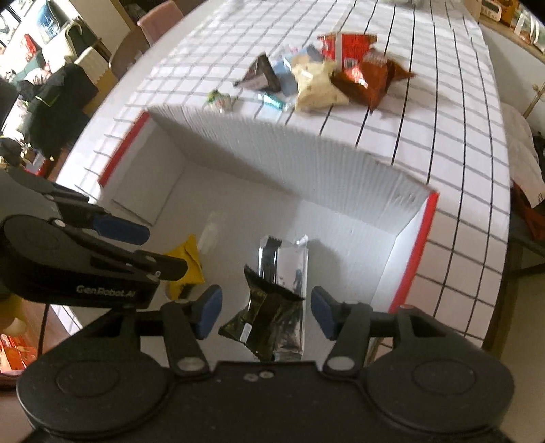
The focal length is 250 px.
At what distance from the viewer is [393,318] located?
0.081m

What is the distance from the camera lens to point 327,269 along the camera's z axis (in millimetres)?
242

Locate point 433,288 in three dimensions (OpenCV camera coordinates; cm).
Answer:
(16.7, 5.6, 21.3)

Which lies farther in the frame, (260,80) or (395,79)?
(260,80)

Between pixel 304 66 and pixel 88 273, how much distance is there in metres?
0.327

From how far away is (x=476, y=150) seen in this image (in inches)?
9.39

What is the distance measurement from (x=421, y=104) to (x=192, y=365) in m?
0.384

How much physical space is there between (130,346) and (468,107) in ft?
1.483

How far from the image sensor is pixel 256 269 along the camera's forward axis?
10.18 inches

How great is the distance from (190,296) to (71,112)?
1.868 metres

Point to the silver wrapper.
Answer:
(290, 258)

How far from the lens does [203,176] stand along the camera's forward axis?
1.005ft

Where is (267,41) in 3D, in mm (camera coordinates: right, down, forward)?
(-2, -360, 379)

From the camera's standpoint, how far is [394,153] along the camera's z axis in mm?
263

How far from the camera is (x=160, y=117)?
9.17 inches

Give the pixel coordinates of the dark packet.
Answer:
(268, 313)

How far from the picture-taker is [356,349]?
63 mm

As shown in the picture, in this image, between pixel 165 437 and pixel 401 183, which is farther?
pixel 401 183

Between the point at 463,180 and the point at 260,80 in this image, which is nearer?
the point at 463,180
